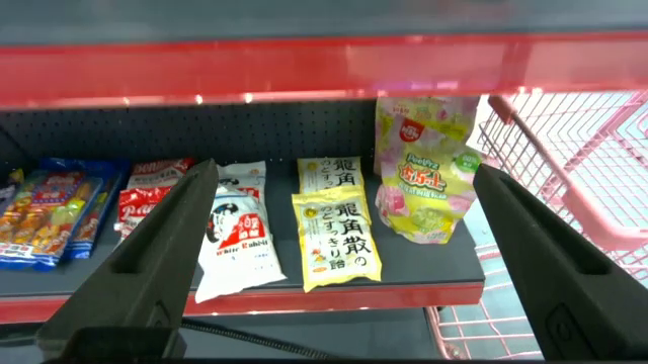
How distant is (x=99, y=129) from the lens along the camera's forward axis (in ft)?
1.983

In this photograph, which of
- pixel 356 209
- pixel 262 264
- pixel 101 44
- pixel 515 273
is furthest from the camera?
pixel 356 209

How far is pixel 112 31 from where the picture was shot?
0.728ft

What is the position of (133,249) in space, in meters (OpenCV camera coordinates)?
(-0.049, 0.016, 0.084)

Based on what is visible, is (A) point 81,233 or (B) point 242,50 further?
(A) point 81,233

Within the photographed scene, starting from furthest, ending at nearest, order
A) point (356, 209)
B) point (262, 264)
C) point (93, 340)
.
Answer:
1. point (356, 209)
2. point (262, 264)
3. point (93, 340)

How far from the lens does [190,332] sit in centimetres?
79.1

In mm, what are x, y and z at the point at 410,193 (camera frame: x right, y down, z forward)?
(132, 9, 512)

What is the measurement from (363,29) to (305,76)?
0.049m

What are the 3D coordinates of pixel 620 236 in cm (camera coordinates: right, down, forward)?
(31.0, 5.0, 34.8)

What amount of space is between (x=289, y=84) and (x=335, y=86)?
32 millimetres

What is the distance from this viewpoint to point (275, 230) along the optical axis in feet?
1.880

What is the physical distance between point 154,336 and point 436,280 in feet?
1.687

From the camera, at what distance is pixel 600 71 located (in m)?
0.234

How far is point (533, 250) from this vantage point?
92 mm

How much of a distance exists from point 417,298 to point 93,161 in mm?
637

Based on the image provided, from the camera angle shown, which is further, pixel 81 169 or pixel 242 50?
pixel 81 169

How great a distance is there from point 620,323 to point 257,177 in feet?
1.957

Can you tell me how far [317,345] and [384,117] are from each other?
537mm

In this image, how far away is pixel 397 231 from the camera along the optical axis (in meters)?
0.570

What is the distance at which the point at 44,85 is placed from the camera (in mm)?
223

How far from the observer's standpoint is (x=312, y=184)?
2.029ft

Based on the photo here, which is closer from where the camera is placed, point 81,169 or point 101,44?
point 101,44
